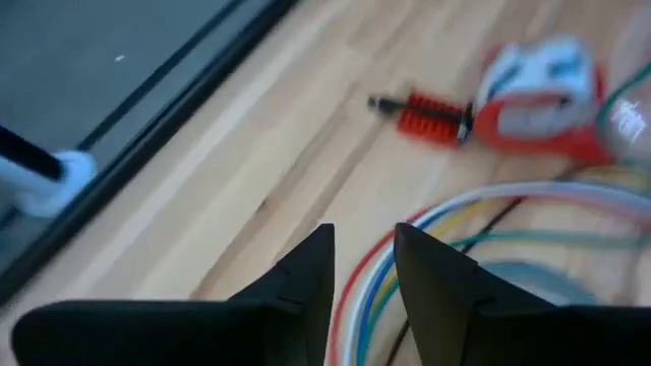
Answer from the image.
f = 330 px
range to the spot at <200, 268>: 0.305 meters
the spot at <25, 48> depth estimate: 1.787 meters
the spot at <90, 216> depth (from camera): 0.338 meters
